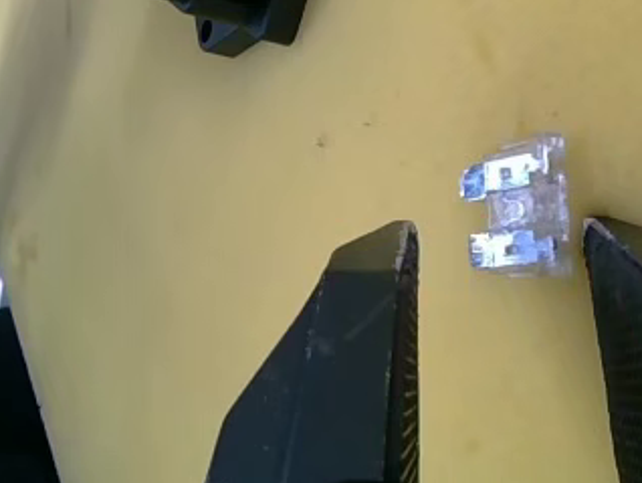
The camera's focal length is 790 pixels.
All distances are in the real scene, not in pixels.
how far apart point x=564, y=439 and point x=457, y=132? 4.7 centimetres
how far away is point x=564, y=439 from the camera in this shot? 9.6 centimetres
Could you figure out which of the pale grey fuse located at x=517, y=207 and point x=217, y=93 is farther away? Point x=217, y=93
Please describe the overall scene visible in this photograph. A transparent blade fuse with two metal prongs lies on a plain yellow surface. Two dark gripper fingers extend from the bottom and right of the view, with the fuse near their tips. Parts of other black objects are visible at the top and left edges.
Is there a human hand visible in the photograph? No, there is not.
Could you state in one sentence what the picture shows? The picture shows the dark fingers of a gripper near a clear blade fuse on a yellow surface.
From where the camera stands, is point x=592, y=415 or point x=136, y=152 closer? Point x=592, y=415
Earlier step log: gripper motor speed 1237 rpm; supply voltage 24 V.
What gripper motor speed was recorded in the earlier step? The recorded gripper motor speed was 1237 rpm.
